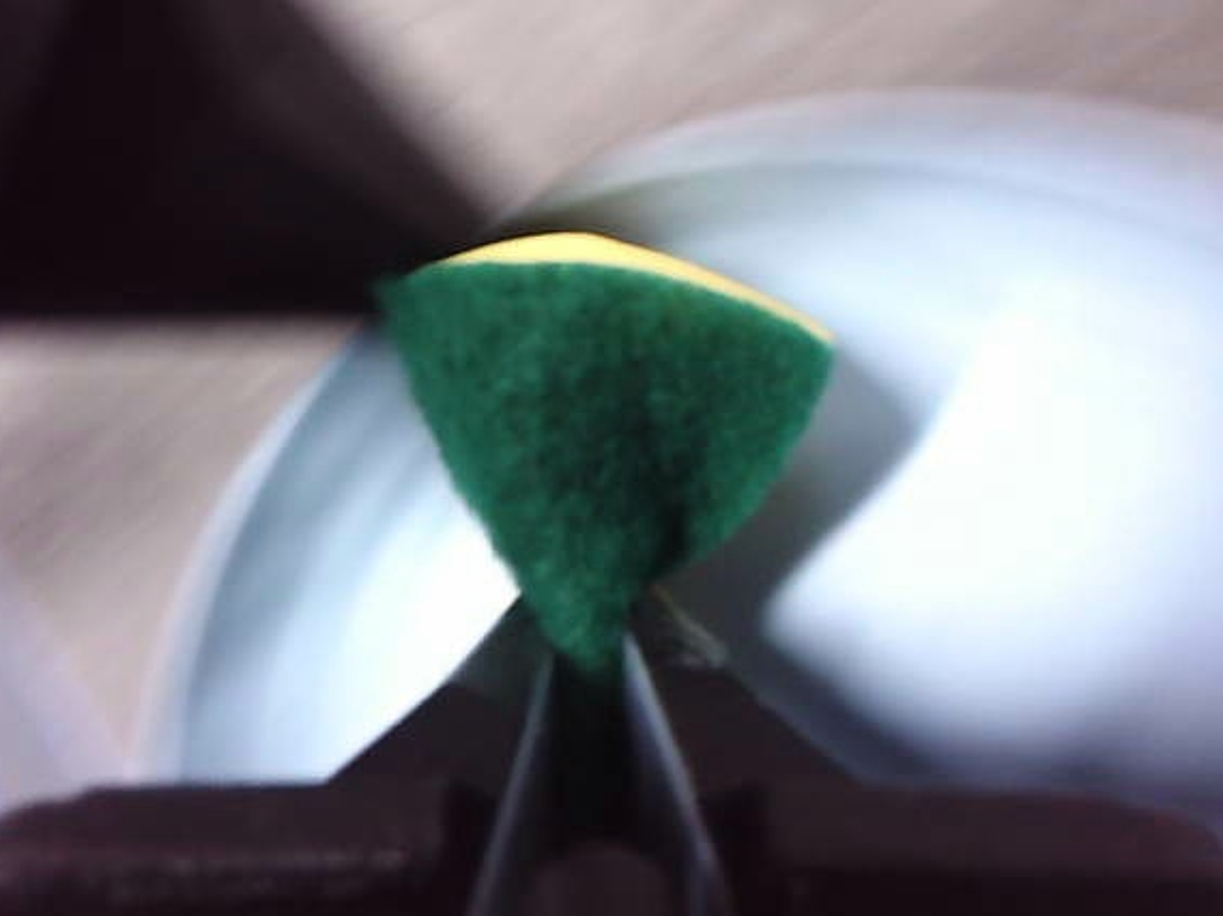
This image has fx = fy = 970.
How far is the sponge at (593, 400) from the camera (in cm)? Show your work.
Actual size ≈ 5.3 cm
Edges: (442, 263), (733, 528)
Size in pixels = sqrt((733 - 442)^2 + (528 - 263)^2) = 394 px
Depth = focal length * actual size / size in pixels = 970 * 5.3 / 394 = 13.0 cm
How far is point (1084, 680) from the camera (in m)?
0.208
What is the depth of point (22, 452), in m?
0.361
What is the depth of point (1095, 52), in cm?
32.7
